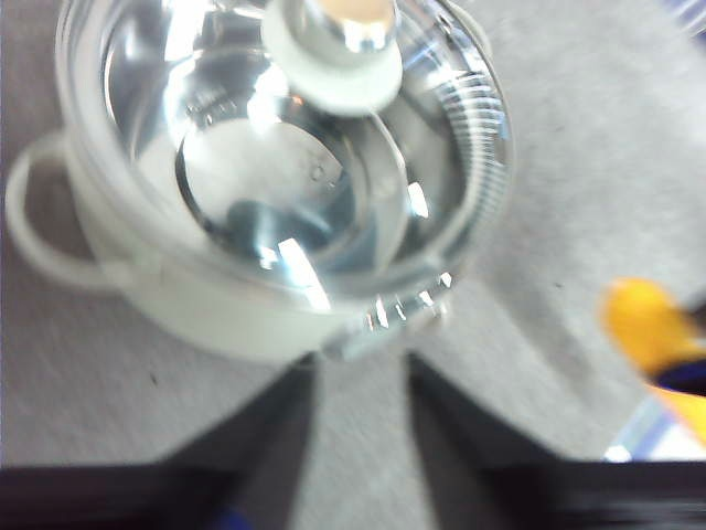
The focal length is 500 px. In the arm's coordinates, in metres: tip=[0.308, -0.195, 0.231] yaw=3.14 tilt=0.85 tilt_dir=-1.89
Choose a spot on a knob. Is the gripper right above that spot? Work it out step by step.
Knob: pixel (331, 49)
Spot straight below the gripper: (248, 446)
Error right in the picture: about -0.002 m
Error up in the picture: about 0.145 m
Picture right, in the arm's axes = (cos(yaw), sin(yaw)) = (cos(3.14), sin(3.14)) = (-1.000, 0.002)
Picture up, in the arm's axes = (-sin(yaw), cos(yaw)) = (-0.002, -1.000)
Move = error right * picture right + error up * picture up = -0.002 * (-1.000, 0.002) + 0.145 * (-0.002, -1.000) = (0.002, -0.145) m
New position = tip + move = (0.308, -0.195) + (0.002, -0.145) = (0.310, -0.340) m
Length of the move = sqrt(0.002^2 + (-0.145)^2) = 0.145 m
Lined up (within 0.02 m)? 0.145 >= 0.02, so no
